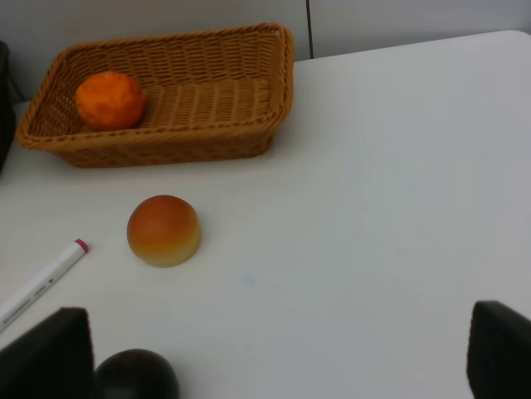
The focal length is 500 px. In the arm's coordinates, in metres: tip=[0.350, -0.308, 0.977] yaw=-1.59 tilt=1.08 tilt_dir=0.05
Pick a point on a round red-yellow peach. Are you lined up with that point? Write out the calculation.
Round red-yellow peach: at (163, 230)
Where the gripper would land if lowered vertically: below the picture
Error right in the picture ≈ -0.124 m
Error up in the picture ≈ 0.208 m
Picture right, in the arm's axes = (cos(yaw), sin(yaw)) = (cos(-1.59), sin(-1.59)) = (-0.019, -1.000)
Picture up, in the arm's axes = (-sin(yaw), cos(yaw)) = (1.000, -0.019)
Move = error right · picture right + error up · picture up = -0.124 · (-0.019, -1.000) + 0.208 · (1.000, -0.019) = (0.210, 0.120) m
Target = tip + move = (0.350, -0.308) + (0.210, 0.120) = (0.560, -0.188) m
Length of the move = √(0.210² + 0.120²) = 0.242 m
Lined up (within 0.02 m)? 0.242 ≥ 0.02, so no
